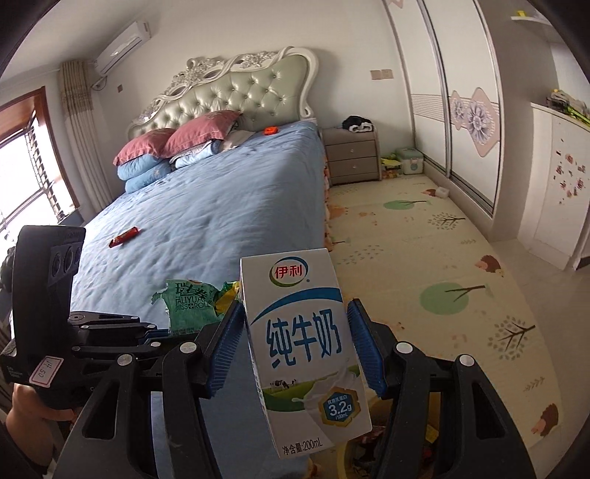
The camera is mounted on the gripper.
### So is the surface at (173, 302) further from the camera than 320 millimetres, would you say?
No

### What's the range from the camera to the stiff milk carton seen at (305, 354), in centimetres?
9.9

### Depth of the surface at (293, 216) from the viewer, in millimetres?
508

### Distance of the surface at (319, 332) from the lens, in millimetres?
104

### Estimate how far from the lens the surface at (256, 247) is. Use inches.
13.8

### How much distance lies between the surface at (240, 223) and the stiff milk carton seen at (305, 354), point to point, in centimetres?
34.6

